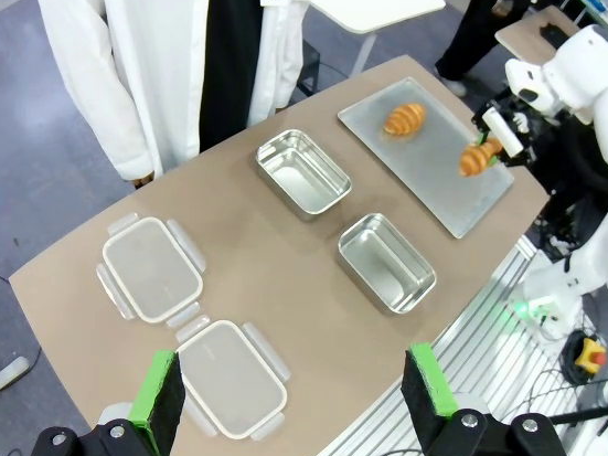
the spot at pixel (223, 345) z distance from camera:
654 mm
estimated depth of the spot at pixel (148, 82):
642 mm
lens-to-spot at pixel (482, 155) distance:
660 mm
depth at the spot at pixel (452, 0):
3165 mm
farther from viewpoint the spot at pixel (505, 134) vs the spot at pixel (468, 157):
the spot at pixel (468, 157)
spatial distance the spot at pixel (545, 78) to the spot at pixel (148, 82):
656 mm
